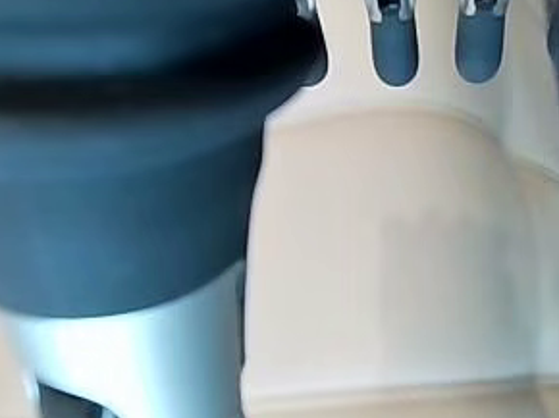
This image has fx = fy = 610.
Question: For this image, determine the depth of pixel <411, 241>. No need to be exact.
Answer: 36 centimetres.

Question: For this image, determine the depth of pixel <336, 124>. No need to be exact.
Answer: 39 centimetres.

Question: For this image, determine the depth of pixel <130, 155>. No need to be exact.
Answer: 5 centimetres.

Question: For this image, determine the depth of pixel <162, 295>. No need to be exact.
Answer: 7 centimetres.

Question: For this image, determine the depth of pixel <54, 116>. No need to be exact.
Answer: 5 centimetres.

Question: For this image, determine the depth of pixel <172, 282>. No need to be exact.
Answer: 7 centimetres.

